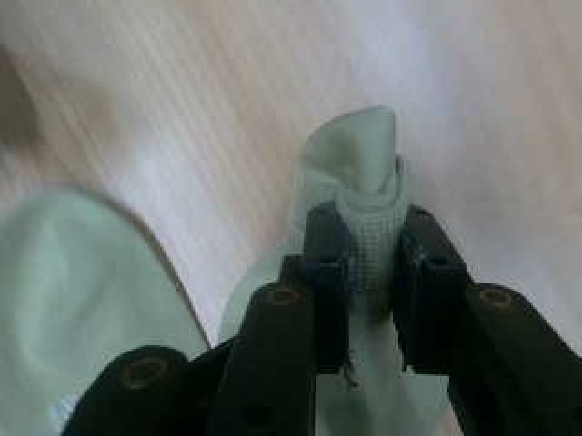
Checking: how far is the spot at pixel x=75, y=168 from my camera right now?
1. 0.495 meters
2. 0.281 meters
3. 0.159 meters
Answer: 3
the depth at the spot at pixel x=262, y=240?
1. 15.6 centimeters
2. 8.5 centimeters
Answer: 1
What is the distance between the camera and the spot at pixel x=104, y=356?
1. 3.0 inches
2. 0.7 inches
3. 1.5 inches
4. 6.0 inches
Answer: 4
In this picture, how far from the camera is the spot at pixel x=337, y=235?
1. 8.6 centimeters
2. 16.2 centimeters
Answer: 1
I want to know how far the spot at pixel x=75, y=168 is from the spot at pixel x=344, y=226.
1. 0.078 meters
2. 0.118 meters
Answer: 2
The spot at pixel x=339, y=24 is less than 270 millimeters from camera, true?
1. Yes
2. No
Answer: 1
